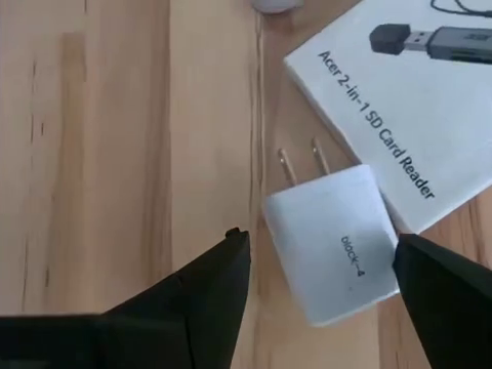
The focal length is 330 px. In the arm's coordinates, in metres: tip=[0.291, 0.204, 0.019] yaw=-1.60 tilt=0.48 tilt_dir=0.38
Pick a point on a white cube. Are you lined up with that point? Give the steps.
White cube: pixel (331, 244)
Spot straight below the gripper: (326, 242)
Error right in the picture ≈ 0.002 m
Error up in the picture ≈ -0.001 m
Picture right, in the arm's axes = (cos(yaw), sin(yaw)) = (cos(-1.60), sin(-1.60)) = (-0.029, -1.000)
Picture up, in the arm's axes = (-sin(yaw), cos(yaw)) = (1.000, -0.029)
Move = error right × picture right + error up × picture up = 0.002 × (-0.029, -1.000) + (-0.001) × (1.000, -0.029) = (-0.001, -0.002) m
Target = tip + move = (0.291, 0.204) + (-0.001, -0.002) = (0.290, 0.202) m
Length of the move = √((-0.001)² + (-0.002)²) = 0.002 m
Lined up (within 0.02 m)? 0.002 < 0.02, so yes
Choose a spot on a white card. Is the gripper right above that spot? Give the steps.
White card: pixel (453, 113)
Spot straight below the gripper: (326, 242)
Error right in the picture ≈ 0.044 m
Error up in the picture ≈ 0.045 m
Picture right, in the arm's axes = (cos(yaw), sin(yaw)) = (cos(-1.60), sin(-1.60)) = (-0.029, -1.000)
Picture up, in the arm's axes = (-sin(yaw), cos(yaw)) = (1.000, -0.029)
Move = error right × picture right + error up × picture up = 0.044 × (-0.029, -1.000) + 0.045 × (1.000, -0.029) = (0.044, -0.045) m
Target = tip + move = (0.291, 0.204) + (0.044, -0.045) = (0.335, 0.159) m
Length of the move = √(0.044² + (-0.045)²) = 0.063 m
Lined up (within 0.02 m)? 0.063 ≥ 0.02, so no
